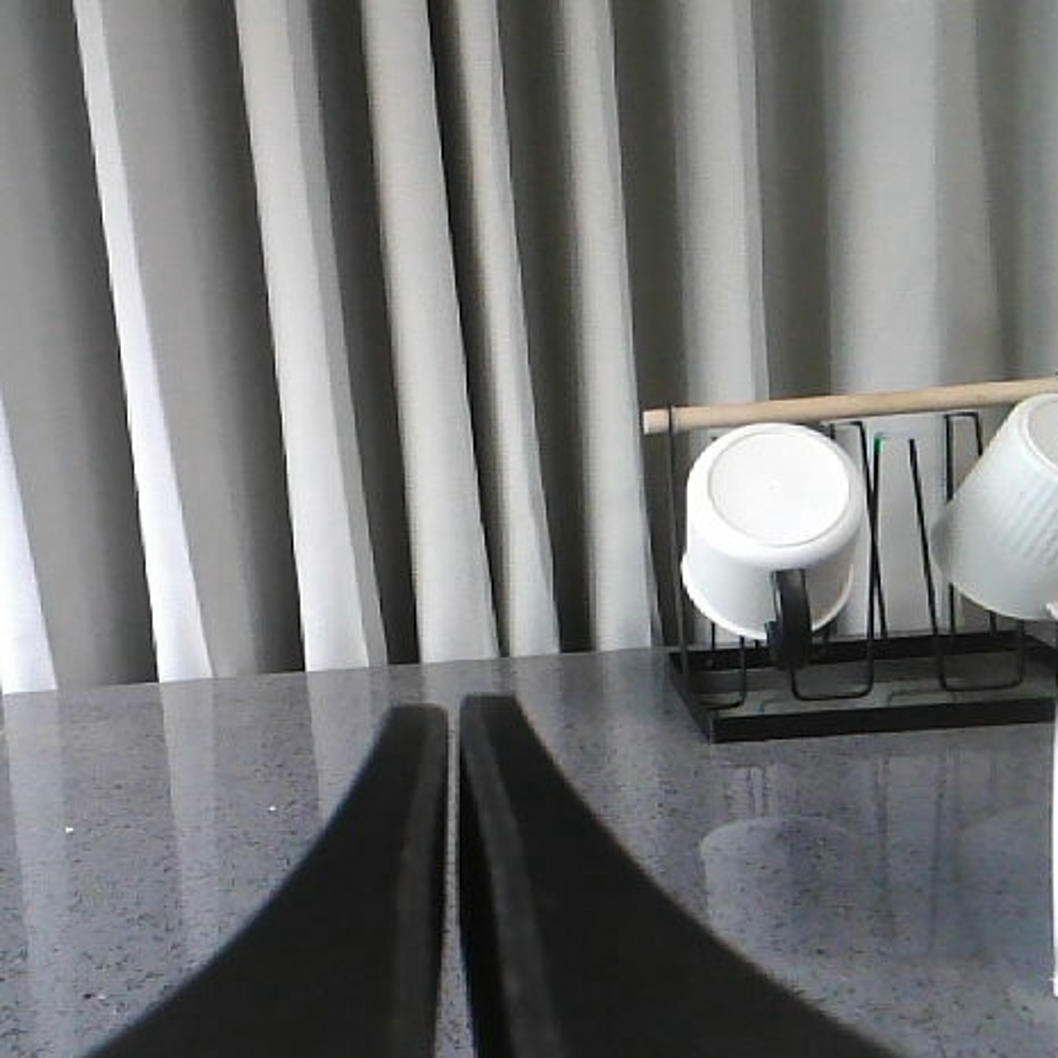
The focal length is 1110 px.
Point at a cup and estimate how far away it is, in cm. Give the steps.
Position in the image: (1002, 533)
Edges: (992, 611), (1014, 409)
Size in pixels = √((1014 - 992)² + (611 - 409)²) = 203 px
Real size ≈ 11.0 cm
Depth = focal length · real size / size in pixels = 1110 · 11.0 / 203 = 60.1 cm
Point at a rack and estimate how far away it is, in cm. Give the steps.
Position in the image: (961, 672)
Edges: (865, 397), (893, 728)
Size in pixels = √((893 - 865)² + (728 - 397)²) = 332 px
Real size ≈ 18.5 cm
Depth = focal length · real size / size in pixels = 1110 · 18.5 / 332 = 61.9 cm
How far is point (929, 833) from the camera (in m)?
0.48
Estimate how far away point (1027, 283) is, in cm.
78.2
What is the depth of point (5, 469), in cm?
77.9
